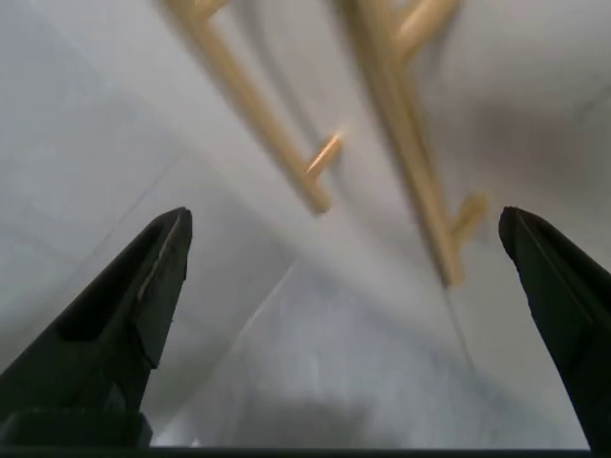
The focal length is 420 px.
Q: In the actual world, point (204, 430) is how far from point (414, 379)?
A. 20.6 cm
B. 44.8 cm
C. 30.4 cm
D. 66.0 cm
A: B
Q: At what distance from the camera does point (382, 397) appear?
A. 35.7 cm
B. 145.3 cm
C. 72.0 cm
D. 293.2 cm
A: C
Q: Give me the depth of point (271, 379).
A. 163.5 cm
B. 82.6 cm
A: B
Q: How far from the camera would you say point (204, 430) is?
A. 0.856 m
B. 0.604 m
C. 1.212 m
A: A
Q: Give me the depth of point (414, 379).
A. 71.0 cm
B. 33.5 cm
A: A
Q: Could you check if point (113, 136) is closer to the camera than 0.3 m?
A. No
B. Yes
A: A
